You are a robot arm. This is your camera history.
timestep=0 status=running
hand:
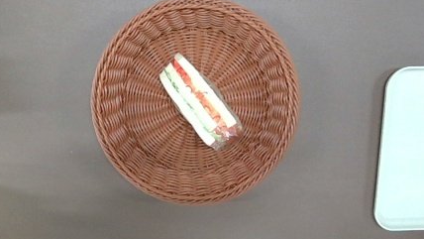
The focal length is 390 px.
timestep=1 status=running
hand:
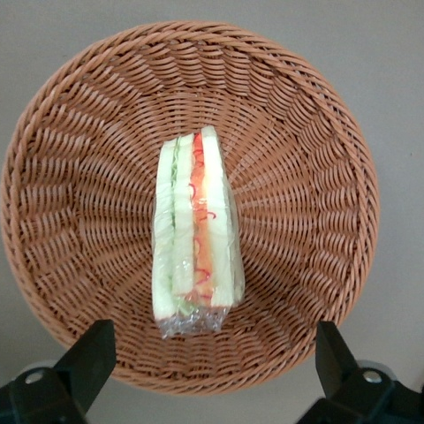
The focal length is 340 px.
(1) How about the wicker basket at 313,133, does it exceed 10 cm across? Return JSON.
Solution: {"result": true}
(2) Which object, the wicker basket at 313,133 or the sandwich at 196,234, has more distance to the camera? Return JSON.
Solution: {"result": "wicker basket"}
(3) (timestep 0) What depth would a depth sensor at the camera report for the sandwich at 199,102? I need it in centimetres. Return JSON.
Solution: {"result_cm": 49.5}
